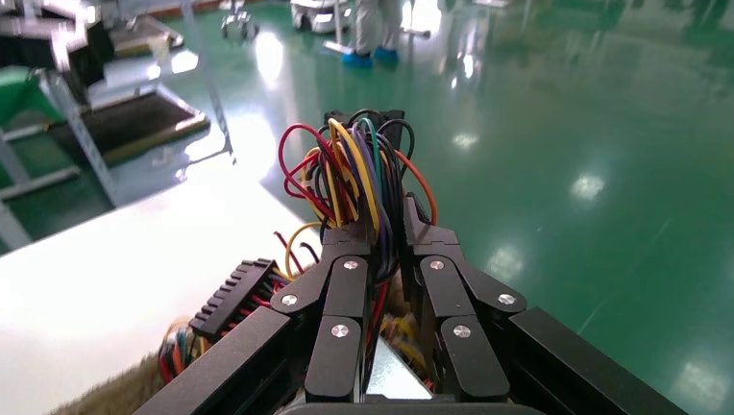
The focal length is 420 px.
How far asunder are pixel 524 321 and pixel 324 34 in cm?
426.6

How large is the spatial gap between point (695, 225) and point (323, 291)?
206.9 cm

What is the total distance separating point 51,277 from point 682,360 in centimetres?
167.4

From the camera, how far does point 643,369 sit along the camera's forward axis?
49.58 inches

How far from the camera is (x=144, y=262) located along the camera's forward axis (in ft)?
2.686

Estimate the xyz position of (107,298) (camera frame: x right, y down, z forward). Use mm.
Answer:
(-477, 166, 753)

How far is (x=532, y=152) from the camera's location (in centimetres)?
219.1

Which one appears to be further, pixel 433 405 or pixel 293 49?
pixel 293 49

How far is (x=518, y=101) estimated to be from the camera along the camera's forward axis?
263.4cm

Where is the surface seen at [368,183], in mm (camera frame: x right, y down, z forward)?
(0, -8, 135)

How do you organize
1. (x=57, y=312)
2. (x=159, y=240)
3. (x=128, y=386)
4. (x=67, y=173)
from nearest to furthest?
(x=128, y=386) < (x=57, y=312) < (x=159, y=240) < (x=67, y=173)

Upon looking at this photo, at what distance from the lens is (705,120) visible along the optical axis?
91.50 inches

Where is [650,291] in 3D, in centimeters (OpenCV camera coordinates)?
(99.0, 29.4, 147.3)

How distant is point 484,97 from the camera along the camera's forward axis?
107.00 inches

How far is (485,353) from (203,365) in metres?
0.055

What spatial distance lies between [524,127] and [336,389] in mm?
2532

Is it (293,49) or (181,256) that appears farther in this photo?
(293,49)

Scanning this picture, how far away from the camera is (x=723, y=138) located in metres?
2.168

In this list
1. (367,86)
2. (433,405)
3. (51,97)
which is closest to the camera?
(433,405)

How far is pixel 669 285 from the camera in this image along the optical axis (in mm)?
1485

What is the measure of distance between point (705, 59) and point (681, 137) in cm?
126.0

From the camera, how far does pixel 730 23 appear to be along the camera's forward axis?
3.440 m
